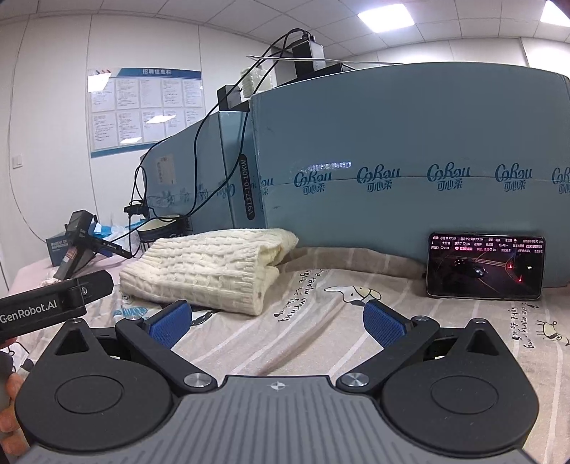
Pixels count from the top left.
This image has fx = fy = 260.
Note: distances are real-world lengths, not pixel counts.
Between the spot at pixel [86, 196] and the spot at pixel [193, 144], how far is it? 175.6 centimeters.
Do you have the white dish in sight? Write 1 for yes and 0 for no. 0
Tell me how far into the scene the spot at pixel [327, 120] sits, measured from the camera. 31.9 centimeters.
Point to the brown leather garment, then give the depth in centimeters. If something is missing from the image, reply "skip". skip
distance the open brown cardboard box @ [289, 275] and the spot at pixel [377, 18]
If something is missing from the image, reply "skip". skip
How far is the beige cartoon-printed cotton sheet @ [320, 322] from where the picture was taken? If something is missing from the image, reply "skip". 24.5 centimeters.
